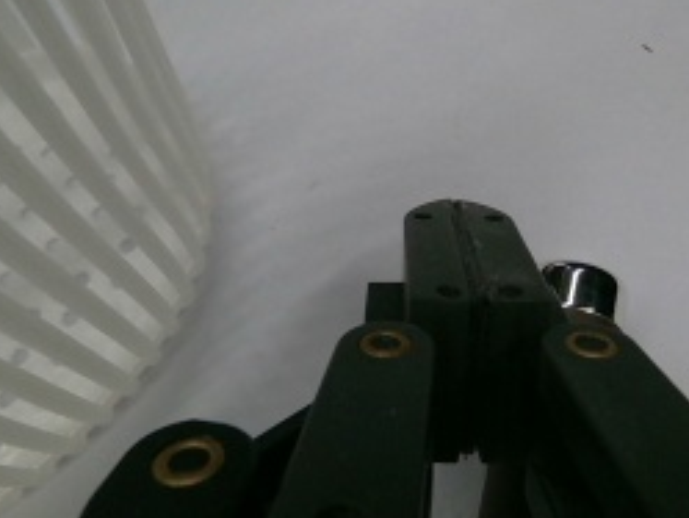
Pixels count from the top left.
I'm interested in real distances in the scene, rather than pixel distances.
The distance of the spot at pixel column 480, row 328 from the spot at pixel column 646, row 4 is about 131 mm.
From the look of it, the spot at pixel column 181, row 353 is 124 mm from the camera.
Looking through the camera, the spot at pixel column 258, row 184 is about 140 mm away.
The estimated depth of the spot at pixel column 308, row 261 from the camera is 130 mm.
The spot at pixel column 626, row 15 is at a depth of 154 mm.
